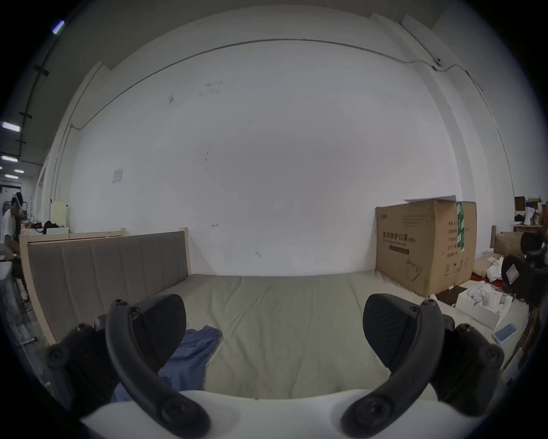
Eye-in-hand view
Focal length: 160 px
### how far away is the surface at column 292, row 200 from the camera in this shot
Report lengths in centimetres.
approximately 116.3 centimetres

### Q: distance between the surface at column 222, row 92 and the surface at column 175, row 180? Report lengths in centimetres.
approximately 96.0 centimetres

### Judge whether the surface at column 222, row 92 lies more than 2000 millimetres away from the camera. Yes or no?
no

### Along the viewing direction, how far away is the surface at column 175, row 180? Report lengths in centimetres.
approximately 122.1 centimetres

